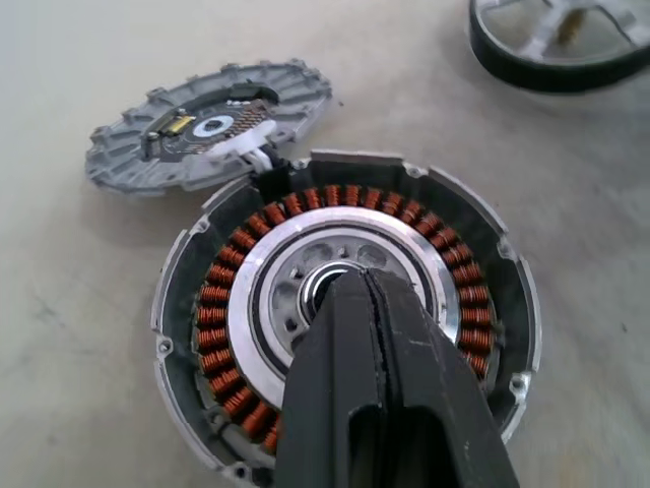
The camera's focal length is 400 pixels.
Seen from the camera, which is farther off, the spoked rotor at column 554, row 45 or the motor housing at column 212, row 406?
spoked rotor
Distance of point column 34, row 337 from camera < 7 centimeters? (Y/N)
N
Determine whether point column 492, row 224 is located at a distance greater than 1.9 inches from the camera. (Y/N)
Y
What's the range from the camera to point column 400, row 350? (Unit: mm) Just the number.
62
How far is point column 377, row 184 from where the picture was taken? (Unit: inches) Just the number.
5.1
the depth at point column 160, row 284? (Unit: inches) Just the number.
4.3
